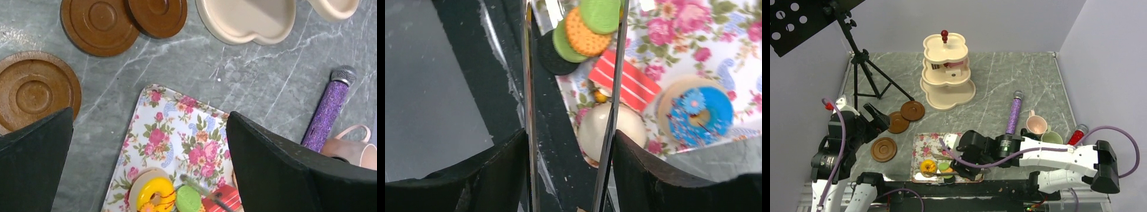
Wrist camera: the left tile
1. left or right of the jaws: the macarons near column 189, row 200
right
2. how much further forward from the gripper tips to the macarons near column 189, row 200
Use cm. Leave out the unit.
3.9
